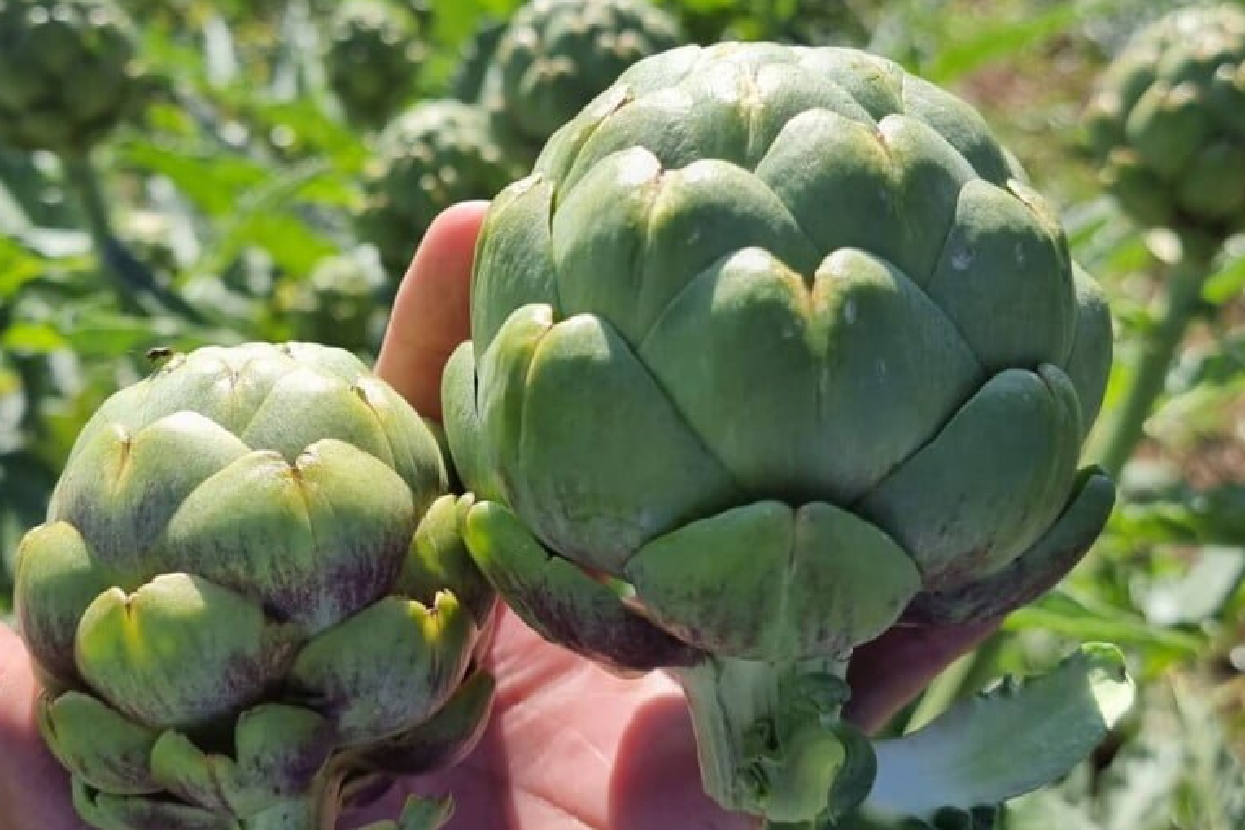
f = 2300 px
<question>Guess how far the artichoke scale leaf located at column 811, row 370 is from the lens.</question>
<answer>The z-distance from the camera to the artichoke scale leaf located at column 811, row 370 is 13.4 in.</answer>
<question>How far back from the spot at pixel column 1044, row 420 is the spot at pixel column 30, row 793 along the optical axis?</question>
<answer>The offset in depth of the spot at pixel column 30, row 793 relative to the spot at pixel column 1044, row 420 is 2.5 in.</answer>
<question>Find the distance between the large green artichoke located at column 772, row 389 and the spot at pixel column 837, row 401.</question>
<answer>The direct distance between the large green artichoke located at column 772, row 389 and the spot at pixel column 837, row 401 works out to 0.4 in.</answer>
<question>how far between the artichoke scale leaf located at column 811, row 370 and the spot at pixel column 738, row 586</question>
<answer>Straight-line distance, the artichoke scale leaf located at column 811, row 370 to the spot at pixel column 738, row 586: 1.3 in.</answer>
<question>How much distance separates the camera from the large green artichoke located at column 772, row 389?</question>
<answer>The large green artichoke located at column 772, row 389 appears at a camera distance of 13.4 in.</answer>
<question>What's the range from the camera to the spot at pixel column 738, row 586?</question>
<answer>In this image, the depth of the spot at pixel column 738, row 586 is roughly 13.4 in.</answer>
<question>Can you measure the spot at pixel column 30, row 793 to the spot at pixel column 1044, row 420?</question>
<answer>Going straight from the spot at pixel column 30, row 793 to the spot at pixel column 1044, row 420 covers 7.6 in.</answer>
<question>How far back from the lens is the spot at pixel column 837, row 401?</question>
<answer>The spot at pixel column 837, row 401 appears at a camera distance of 13.5 in.</answer>
